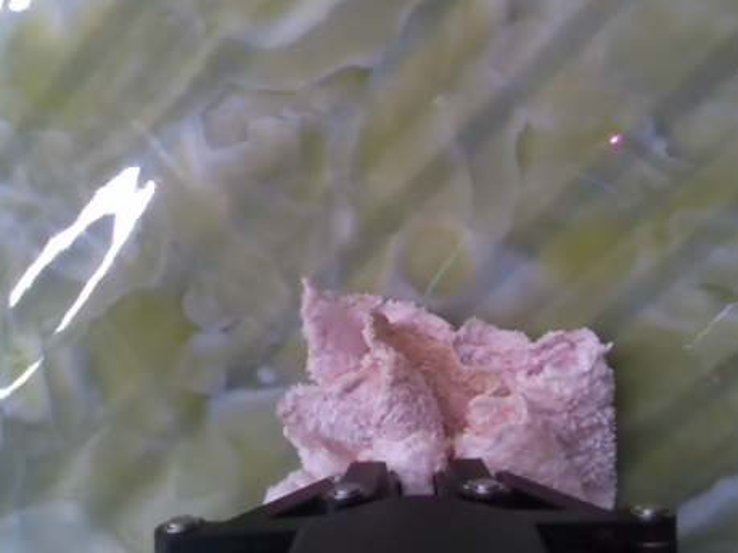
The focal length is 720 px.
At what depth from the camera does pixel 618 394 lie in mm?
250

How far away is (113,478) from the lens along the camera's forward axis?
0.30 m

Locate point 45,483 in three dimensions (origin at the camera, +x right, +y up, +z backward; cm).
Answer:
(-13.0, -8.4, -30.8)

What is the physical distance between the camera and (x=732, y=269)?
0.768 ft

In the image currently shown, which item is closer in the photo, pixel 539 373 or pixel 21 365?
pixel 539 373

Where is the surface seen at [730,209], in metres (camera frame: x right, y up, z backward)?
(0.119, 0.022, -0.231)

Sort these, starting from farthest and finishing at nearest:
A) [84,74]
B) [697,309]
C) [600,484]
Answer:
[84,74], [697,309], [600,484]

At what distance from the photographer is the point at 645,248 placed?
240mm

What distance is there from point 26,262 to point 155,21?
0.10 m

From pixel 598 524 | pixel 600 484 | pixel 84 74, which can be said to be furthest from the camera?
pixel 84 74

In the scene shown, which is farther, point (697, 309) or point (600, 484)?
point (697, 309)

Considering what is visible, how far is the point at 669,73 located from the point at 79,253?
8.72 inches

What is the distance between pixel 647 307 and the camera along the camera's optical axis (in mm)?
243

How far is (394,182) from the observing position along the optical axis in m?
0.26

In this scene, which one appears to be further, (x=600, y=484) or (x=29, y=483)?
(x=29, y=483)

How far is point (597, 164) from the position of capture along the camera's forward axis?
0.783 ft

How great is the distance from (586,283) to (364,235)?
8.0 centimetres

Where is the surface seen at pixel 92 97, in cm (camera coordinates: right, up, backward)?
(-10.0, 6.5, -27.5)

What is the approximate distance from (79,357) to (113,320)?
0.85 inches

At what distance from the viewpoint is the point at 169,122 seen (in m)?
0.27

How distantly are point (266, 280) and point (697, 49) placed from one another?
16.7 centimetres

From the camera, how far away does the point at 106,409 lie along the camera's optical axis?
0.970 ft

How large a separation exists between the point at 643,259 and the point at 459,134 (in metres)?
0.08
